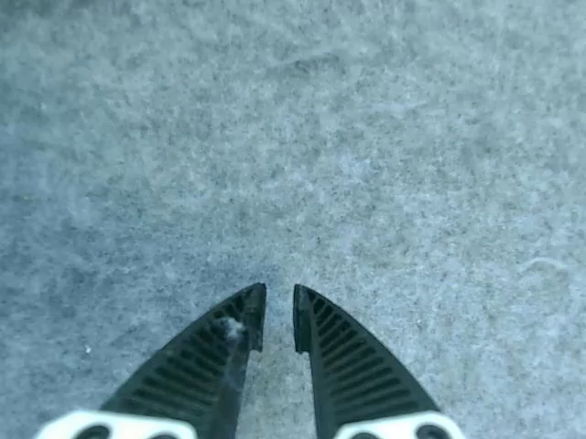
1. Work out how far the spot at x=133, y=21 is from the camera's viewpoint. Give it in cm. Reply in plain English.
Around 16.0 centimeters.
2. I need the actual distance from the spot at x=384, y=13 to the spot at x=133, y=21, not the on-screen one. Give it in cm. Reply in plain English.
They're about 10.4 centimeters apart.
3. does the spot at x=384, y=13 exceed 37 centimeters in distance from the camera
No.
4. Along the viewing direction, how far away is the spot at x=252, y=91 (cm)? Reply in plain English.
The camera is 16.5 centimeters from the spot at x=252, y=91.
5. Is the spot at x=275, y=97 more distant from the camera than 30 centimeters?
No.
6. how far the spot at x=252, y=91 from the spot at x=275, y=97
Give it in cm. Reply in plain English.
Just about 0.9 centimeters.
